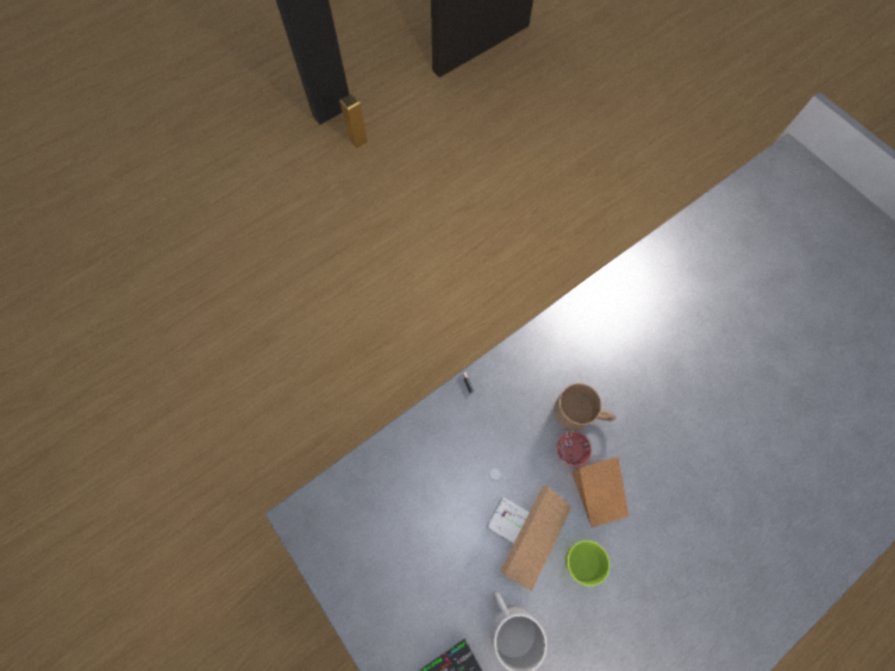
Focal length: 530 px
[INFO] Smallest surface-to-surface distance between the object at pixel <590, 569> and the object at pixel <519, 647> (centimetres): 9.6 cm
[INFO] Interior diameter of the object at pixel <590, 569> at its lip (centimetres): 6.9 cm
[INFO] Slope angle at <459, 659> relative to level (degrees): 8 deg
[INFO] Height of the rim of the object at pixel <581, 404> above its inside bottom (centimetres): 5.7 cm
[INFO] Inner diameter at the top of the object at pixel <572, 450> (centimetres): 6.3 cm
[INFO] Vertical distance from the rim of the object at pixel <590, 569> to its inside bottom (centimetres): 4.2 cm
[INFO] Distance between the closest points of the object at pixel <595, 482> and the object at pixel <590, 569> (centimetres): 2.9 cm
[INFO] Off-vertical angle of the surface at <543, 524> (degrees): 42 deg
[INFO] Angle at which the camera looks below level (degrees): 70 deg
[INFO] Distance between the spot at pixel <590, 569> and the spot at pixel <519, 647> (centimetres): 18.5 cm
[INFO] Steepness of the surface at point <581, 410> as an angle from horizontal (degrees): 0 deg
